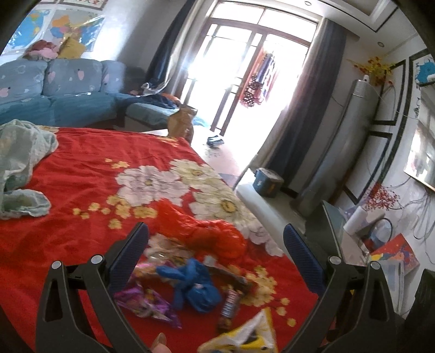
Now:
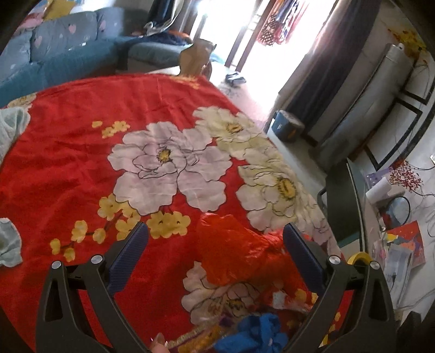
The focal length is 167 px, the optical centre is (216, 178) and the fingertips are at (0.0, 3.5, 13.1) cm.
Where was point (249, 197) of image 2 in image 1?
[197, 207]
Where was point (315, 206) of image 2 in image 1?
[254, 219]
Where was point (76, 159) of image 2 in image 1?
[95, 175]
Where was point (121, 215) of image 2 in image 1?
[120, 202]
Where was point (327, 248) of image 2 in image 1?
[266, 247]
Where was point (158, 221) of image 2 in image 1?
[140, 209]
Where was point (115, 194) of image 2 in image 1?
[118, 194]
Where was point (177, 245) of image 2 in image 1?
[149, 222]
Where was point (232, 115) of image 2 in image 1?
[197, 165]
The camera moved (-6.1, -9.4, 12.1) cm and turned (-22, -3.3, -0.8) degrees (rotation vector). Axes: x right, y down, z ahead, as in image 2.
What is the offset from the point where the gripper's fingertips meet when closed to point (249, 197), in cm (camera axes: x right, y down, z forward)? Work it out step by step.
Same point in image 1: (197, 207)
Lens distortion: small
With the camera's turn undone = (197, 207) rotated by (22, 3.3, 0.8) degrees = (207, 142)
Disparity in y = 142 - 197 = -55 px
Pixels from centre = 142 - 178 = -36 px
Depth = (focal length × move down - pixels from centre × move ahead) / disparity = (167 × (-9.4) - (-36) × 12.1) / (-55) = (-1569.8 - (-435.6)) / (-55) = -1134.2 / (-55) = 20.6 cm
Right of the camera = (x - centre x) × depth / focal length = (249 - 216) × 20.6 / 167 = 4.1 cm
Down from the camera = (y - centre y) × depth / focal length = (197 - 178) × 20.6 / 167 = 2.3 cm
From the fingertips = (right, down, depth) - fingertips = (4.1, 2.3, 20.6) - (0.0, 3.5, 13.1) = (4.1, -1.2, 7.5) cm
Would closing now pinch that exact spot? no
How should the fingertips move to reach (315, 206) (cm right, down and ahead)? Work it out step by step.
Same point in image 1: (254, 219)
Lens distortion: too large to triangulate
Estimated depth ≈ 24.3 cm
Right of the camera ≈ 16.7 cm
Down from the camera ≈ 4.7 cm
From the fingertips = (right, down, depth) - fingertips = (16.7, 4.7, 24.3) - (0.0, 3.5, 13.1) = (16.7, 1.2, 11.2) cm
Would closing now pinch that exact spot? no
